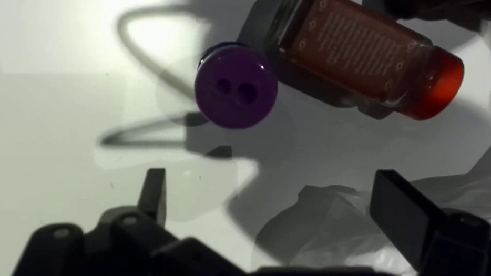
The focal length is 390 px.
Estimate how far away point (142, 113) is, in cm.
27.1
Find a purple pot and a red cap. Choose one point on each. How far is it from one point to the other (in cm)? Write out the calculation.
Purple pot: at (236, 86), depth ~ 20.5 cm
Red cap: at (436, 84), depth ~ 21.7 cm
Offset across the image ~ 11.3 cm
Depth offset = 21.7 - 20.5 = 1.2 cm
Total distance = sqrt(offset across the image**2 + depth offset**2) = sqrt(11.3**2 + 1.2**2) = 11.4 cm
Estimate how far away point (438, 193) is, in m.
0.280
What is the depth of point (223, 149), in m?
0.277
